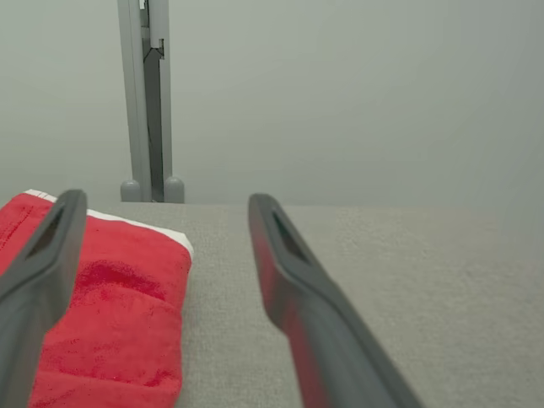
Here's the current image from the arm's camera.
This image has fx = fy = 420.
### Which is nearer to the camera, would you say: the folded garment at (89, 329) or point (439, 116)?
Going with the folded garment at (89, 329).

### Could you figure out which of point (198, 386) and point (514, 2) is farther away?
Farther: point (514, 2)

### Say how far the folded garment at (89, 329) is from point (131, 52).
It comes to 56.6 cm.

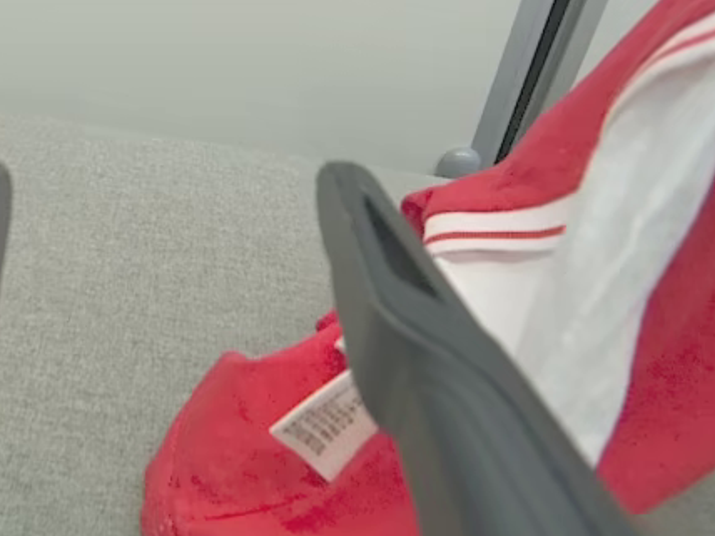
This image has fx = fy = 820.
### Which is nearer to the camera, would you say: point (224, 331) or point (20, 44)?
Going with point (224, 331).

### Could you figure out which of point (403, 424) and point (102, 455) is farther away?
Farther: point (102, 455)

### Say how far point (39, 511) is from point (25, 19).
It comes to 58.0 cm.

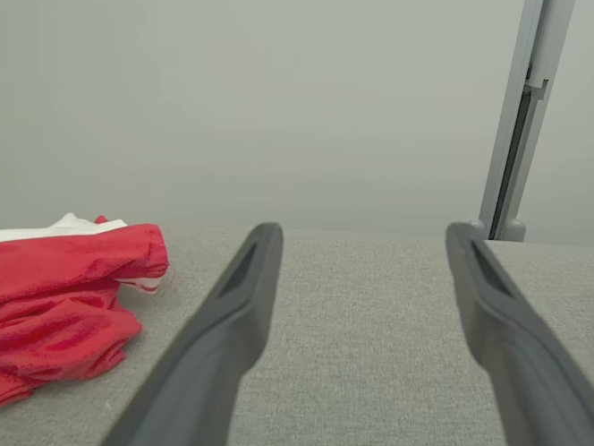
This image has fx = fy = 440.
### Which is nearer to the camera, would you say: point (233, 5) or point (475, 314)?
Going with point (475, 314).

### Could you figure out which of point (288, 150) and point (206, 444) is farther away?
Farther: point (288, 150)

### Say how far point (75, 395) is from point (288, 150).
It comes to 54.3 cm.

